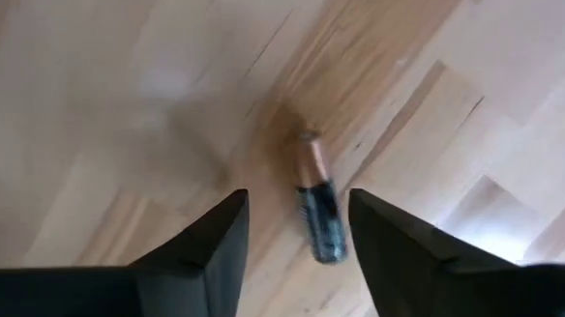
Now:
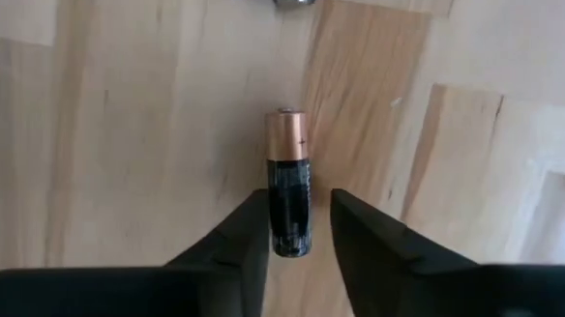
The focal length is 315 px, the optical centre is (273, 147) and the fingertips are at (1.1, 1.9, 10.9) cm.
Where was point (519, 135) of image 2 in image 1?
[478, 136]
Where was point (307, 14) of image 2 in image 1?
out of view
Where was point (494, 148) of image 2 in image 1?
[456, 139]
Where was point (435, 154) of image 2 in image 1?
[410, 124]
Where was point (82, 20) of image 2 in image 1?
out of view
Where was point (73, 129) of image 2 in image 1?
out of view
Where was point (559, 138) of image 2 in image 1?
[504, 151]
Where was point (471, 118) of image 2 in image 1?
[452, 104]
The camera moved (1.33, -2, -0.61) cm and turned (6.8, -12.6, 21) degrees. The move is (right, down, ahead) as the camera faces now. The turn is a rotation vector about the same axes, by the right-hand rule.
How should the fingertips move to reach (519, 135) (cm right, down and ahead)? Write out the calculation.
Same point in image 1: (478, 136)
Lens distortion: small
Without the rotation = (478, 136) rotated by (-6.8, 12.6, -21) degrees = (575, 74)
Disparity in y = 74 - 135 = -61 px
Pixels from centre = 74 - 147 = -73 px
Depth = (focal length * move down - pixels from centre * move ahead) / disparity = (315 * (-2) - (-73) * (-0.61)) / (-61) = (-630 - 44.53) / (-61) = -674.53 / (-61) = 11.1 cm
Right of the camera = (x - centre x) * depth / focal length = (519 - 273) * 11.1 / 315 = 8.7 cm
Down from the camera = (y - centre y) * depth / focal length = (135 - 147) * 11.1 / 315 = -0.4 cm
Offset = (right, down, depth) - fingertips = (8.7, -0.4, 11.1) - (1.1, 1.9, 10.9) = (7.6, -2.3, 0.2) cm
Is that point where the fingertips would close? no
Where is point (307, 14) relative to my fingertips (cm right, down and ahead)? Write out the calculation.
Same point in image 1: out of view, so can't triangulate
Depth: about 10.4 cm
Right of the camera = (x - centre x) * depth / focal length = (307 - 273) * 10.4 / 315 = 1.1 cm
Down from the camera = (y - centre y) * depth / focal length = (14 - 147) * 10.4 / 315 = -4.4 cm
Offset = (right, down, depth) - fingertips = (1.1, -4.4, 10.4) - (1.1, 1.9, 10.9) = (0.0, -6.3, -0.5) cm
Is that point where the fingertips would close? no
